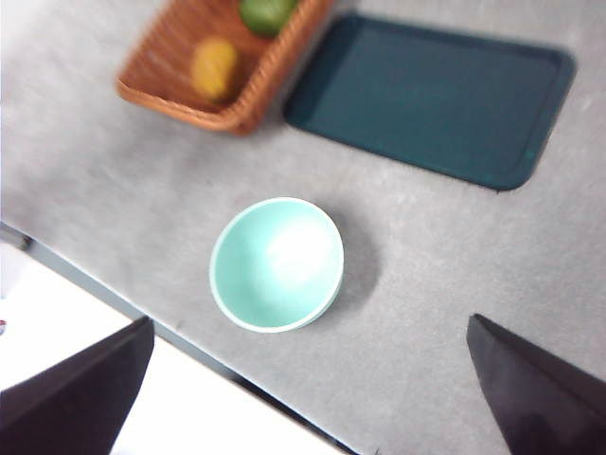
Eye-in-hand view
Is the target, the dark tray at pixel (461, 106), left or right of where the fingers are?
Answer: Right.
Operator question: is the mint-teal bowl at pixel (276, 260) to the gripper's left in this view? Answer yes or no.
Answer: Yes.
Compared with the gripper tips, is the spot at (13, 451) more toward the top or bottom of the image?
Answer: Bottom.
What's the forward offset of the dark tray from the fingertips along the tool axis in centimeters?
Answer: 33.7 centimeters.
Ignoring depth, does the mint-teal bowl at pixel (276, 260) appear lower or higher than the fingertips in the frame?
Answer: Higher.
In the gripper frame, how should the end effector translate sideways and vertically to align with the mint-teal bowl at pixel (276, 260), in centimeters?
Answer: 3.4 centimeters to the left / 11.4 centimeters down.
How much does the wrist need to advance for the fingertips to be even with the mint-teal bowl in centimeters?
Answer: 28.1 centimeters.
